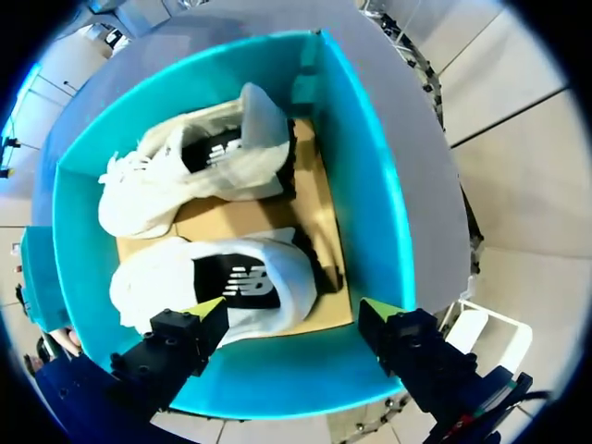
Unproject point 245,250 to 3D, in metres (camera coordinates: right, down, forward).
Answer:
(-0.036, 0.017, 0.142)

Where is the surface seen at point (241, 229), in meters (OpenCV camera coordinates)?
(-0.063, 0.004, 0.231)

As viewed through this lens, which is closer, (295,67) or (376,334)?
(376,334)

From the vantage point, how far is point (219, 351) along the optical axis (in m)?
0.20

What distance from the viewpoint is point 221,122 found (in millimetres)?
169

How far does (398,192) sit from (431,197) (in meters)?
0.21

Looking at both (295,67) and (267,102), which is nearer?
(267,102)

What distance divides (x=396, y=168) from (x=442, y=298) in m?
0.23

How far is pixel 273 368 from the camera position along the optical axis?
0.16m

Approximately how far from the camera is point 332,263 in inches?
9.08

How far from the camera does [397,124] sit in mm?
241

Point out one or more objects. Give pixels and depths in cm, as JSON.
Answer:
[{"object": "shoebox", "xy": [370, 185], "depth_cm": 11.9}]

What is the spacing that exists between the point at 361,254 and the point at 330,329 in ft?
0.41

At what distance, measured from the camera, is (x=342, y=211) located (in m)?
0.20

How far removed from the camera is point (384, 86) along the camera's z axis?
0.24 metres

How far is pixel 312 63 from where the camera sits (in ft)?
0.44

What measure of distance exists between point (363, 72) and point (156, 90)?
31.1 cm

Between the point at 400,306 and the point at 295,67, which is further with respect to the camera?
the point at 295,67
